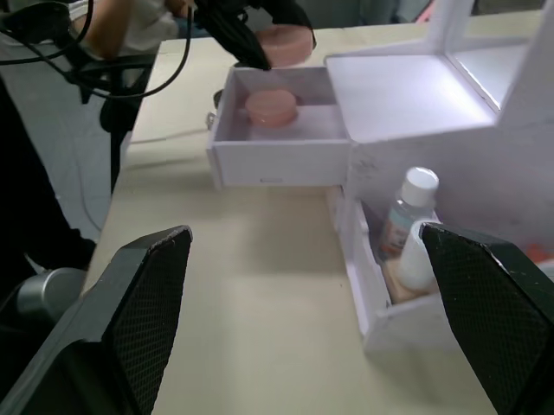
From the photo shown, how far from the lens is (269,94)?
0.38 metres

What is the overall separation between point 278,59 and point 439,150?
0.15 m

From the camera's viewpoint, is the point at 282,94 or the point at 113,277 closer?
the point at 113,277

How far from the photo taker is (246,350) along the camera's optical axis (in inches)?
10.73

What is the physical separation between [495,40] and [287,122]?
244 mm

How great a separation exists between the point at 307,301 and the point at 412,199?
127mm

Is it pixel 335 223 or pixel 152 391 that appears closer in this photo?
pixel 152 391

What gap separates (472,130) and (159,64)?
0.57 metres

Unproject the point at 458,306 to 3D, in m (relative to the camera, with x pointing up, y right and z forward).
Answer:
(-0.026, 0.045, 0.084)

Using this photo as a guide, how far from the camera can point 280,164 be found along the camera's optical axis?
289mm

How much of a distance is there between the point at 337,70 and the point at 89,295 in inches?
13.34

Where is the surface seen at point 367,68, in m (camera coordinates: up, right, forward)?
(0.140, 0.093, 0.349)

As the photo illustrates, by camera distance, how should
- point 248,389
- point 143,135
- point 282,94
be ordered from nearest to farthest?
point 248,389 → point 282,94 → point 143,135

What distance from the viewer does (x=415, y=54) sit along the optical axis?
14.44 inches

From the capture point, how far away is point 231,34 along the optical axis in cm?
26.7

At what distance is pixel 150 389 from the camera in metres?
0.07

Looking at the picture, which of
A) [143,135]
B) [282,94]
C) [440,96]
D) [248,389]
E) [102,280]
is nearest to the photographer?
[102,280]

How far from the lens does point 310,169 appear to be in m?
0.29

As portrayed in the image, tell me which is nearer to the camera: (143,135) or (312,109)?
(312,109)

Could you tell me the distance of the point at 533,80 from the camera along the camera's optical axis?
226 millimetres

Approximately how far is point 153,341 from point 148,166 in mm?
401

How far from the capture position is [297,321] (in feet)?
0.94

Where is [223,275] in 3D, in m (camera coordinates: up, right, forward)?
(-0.068, -0.051, 0.321)
